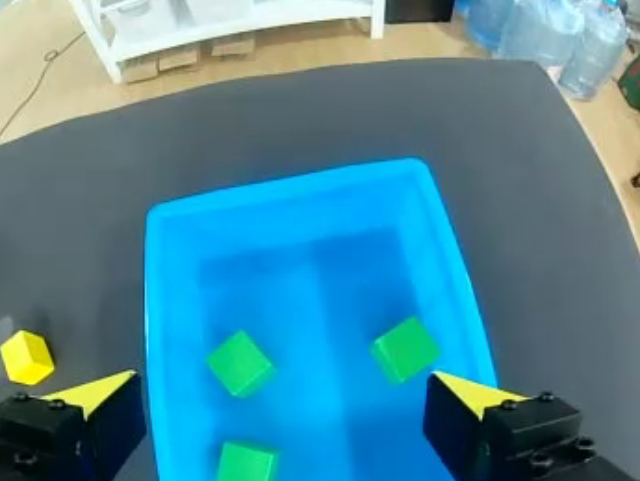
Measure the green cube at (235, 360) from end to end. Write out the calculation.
Real size ≈ 3.4 cm
Endpoints: (221, 343), (258, 387)
Size in the image = √((258 - 221)² + (387 - 343)²) = 57 px
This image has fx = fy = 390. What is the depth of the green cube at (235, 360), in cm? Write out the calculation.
Depth = focal length · real size / size in the image = 390 · 3.4 / 57 = 23.3 cm
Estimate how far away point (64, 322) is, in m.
0.274
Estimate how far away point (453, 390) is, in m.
0.091
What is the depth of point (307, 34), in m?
1.447
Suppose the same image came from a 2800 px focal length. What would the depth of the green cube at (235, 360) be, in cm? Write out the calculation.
Depth = focal length · real size / size in the image = 2800 · 3.4 / 57 = 167.0 cm
